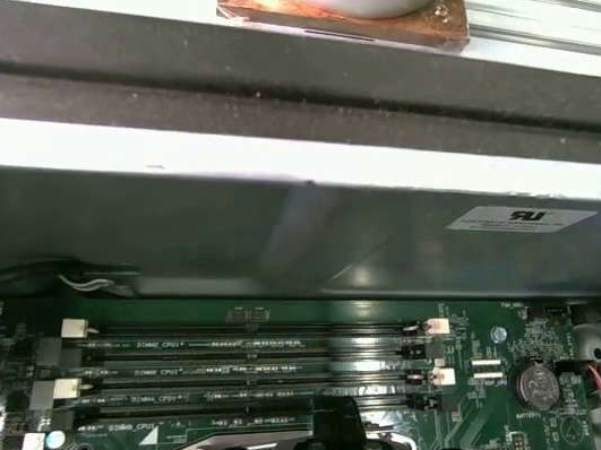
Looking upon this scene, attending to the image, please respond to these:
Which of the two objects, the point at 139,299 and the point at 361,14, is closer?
the point at 139,299

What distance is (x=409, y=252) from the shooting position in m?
0.128

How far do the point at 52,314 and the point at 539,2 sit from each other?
1.163 ft

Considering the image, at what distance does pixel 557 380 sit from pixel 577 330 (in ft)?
0.137

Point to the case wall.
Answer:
(283, 238)

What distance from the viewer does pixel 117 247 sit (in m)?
0.124

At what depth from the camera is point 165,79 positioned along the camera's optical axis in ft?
0.159

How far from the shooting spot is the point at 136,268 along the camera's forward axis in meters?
0.151

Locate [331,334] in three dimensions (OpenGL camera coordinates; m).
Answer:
(0.013, -0.047, -0.193)

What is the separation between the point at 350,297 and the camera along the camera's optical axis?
195mm

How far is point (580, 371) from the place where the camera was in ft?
0.662

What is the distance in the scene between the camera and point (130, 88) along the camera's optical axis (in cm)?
4.8

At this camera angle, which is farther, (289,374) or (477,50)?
(477,50)

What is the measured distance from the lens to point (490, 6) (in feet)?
0.988

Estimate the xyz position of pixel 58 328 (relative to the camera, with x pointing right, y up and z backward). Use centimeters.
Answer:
(-9.4, -4.0, -17.3)

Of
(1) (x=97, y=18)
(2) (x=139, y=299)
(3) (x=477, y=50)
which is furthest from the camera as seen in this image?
(3) (x=477, y=50)

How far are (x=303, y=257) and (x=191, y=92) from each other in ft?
0.287

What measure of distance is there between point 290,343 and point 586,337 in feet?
0.542
